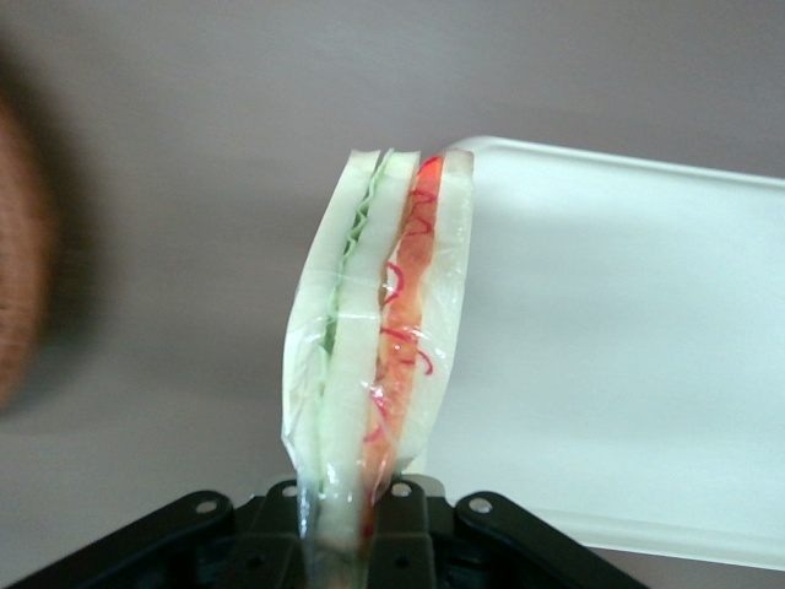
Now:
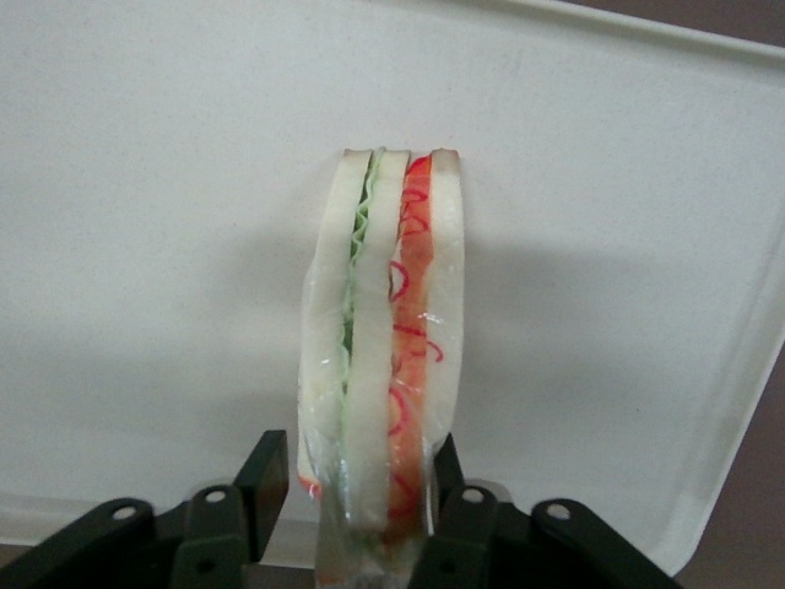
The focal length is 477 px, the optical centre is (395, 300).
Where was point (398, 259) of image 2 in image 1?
moved
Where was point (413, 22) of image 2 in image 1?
[764, 200]
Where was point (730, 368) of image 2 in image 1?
out of view
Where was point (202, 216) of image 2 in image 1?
[594, 321]
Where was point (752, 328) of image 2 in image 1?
out of view
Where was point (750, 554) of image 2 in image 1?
out of view
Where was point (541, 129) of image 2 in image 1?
out of view
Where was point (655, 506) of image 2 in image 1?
out of view
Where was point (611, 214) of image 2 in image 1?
out of view
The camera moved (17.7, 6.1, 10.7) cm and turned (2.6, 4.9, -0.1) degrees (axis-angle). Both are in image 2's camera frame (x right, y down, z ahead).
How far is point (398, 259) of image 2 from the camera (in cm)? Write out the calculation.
Match in image 1: it moved, so can't triangulate
Depth by eye ≈ 15.3 cm
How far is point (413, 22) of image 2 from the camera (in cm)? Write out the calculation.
Match in image 1: (764, 200)
Lens distortion: small
Without the rotation = (764, 200) rotated by (-2.6, -4.9, 0.1) degrees = (700, 228)
Disparity in x = 700 - 413 = 287 px
Pixels from centre = 700 - 395 = 305 px
Depth = (focal length * move right - pixels from centre * move ahead) / disparity = (477 * 17.7 - 305 * 10.7) / 287 = (8442.9 - 3263.5) / 287 = 5179.4 / 287 = 18.0 cm
